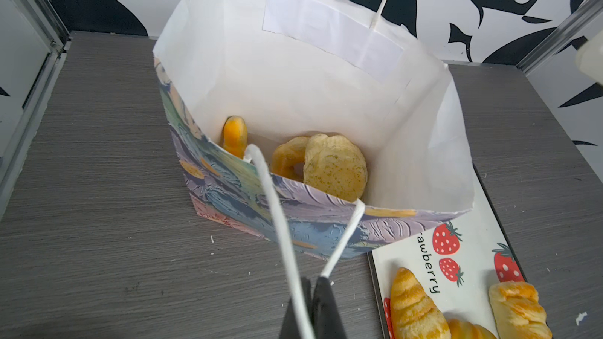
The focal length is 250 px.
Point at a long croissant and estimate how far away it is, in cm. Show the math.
Pixel: (422, 333)
Opposite edges: (394, 334), (446, 323)
Size in pixels = sqrt((446 - 394)^2 + (334 - 323)^2) = 53 px
True size ≈ 6.6 cm
Depth = focal length * true size / size in pixels = 250 * 6.6 / 53 = 31.1 cm
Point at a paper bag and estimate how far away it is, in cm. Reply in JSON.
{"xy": [266, 55], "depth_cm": 27.3}
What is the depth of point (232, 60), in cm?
27.3
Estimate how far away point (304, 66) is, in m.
0.274
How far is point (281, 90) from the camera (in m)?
0.308
